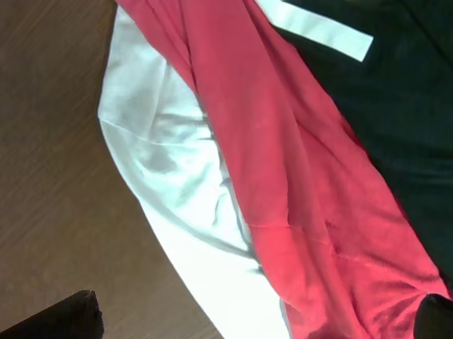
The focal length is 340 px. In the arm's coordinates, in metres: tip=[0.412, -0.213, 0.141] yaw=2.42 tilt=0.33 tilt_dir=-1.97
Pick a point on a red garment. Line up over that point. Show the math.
Red garment: at (291, 188)
Where the gripper would land: (279, 216)
Error right in the image ≈ 0.008 m
Error up in the image ≈ 0.019 m
Image right, in the arm's axes = (cos(yaw), sin(yaw)) = (cos(2.42), sin(2.42)) = (-0.751, 0.661)
Image up, in the arm's axes = (-sin(yaw), cos(yaw)) = (-0.661, -0.751)
Move = error right × image right + error up × image up = 0.008 × (-0.751, 0.661) + 0.019 × (-0.661, -0.751) = (-0.019, -0.009) m
Target = tip + move = (0.412, -0.213) + (-0.019, -0.009) = (0.393, -0.222) m
Length of the move = √((-0.019)² + (-0.009)²) = 0.021 m
Lined up before moving (within 0.02 m)? 0.021 ≥ 0.02, so no
